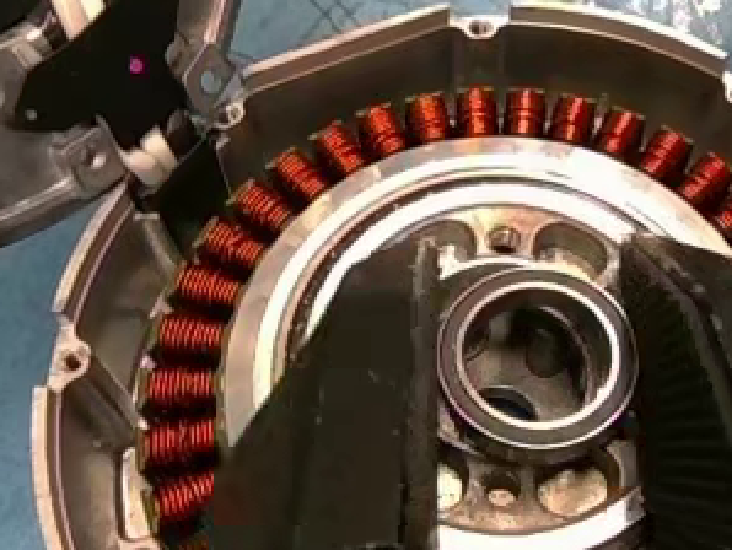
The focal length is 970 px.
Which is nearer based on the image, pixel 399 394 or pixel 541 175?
pixel 399 394

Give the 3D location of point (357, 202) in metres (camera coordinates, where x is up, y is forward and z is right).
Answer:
(0.008, 0.109, -0.001)

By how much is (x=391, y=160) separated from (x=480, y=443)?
3.6 centimetres

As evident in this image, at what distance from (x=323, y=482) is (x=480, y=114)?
2.42 inches

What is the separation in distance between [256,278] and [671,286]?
0.04 metres

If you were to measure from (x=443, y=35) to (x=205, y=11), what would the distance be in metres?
0.03

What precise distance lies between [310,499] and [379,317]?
2.4 centimetres

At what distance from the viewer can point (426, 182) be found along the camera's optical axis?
110 mm

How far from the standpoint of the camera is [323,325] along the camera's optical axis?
86 millimetres

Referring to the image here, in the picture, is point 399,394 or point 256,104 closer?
point 399,394

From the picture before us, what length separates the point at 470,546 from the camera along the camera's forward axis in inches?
3.47

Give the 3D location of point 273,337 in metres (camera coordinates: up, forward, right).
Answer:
(-0.006, 0.102, -0.009)

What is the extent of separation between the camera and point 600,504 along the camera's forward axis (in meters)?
0.09

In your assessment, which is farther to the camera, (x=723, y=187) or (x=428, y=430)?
(x=723, y=187)

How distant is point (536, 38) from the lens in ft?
0.38

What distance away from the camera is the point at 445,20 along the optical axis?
115 millimetres

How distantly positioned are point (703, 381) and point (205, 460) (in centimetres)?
5.1

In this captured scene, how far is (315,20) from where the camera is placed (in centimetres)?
16.2

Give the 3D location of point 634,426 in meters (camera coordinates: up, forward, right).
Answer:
(-0.015, 0.093, 0.026)

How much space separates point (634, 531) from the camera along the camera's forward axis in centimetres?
8.8

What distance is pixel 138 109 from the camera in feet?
0.35
